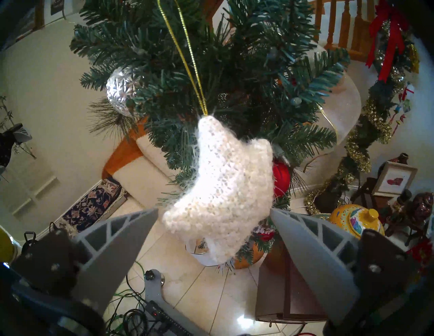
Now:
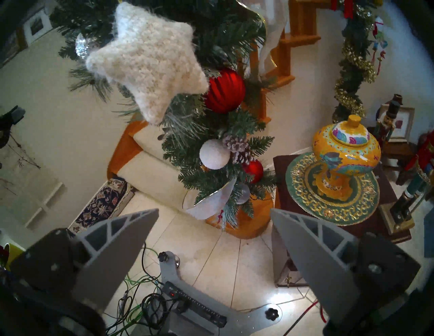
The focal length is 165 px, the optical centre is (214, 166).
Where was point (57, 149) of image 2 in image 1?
[56, 142]
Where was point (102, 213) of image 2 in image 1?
[92, 215]
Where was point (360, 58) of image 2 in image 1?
[380, 119]
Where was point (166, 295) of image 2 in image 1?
[148, 314]
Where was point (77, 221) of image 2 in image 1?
[64, 217]
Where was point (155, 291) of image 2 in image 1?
[137, 307]
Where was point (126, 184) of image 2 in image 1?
[120, 188]
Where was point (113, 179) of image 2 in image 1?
[107, 180]
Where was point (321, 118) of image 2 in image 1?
[324, 164]
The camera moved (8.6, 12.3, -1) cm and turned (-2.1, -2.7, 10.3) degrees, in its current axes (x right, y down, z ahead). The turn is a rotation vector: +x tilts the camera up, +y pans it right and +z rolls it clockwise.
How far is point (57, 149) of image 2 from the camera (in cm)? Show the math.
Match in image 1: (56, 142)
Lens distortion: too large to triangulate
Depth ≈ 111.4 cm
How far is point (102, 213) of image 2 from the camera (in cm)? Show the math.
Match in image 1: (92, 215)
Lens distortion: too large to triangulate
Depth ≈ 133.0 cm
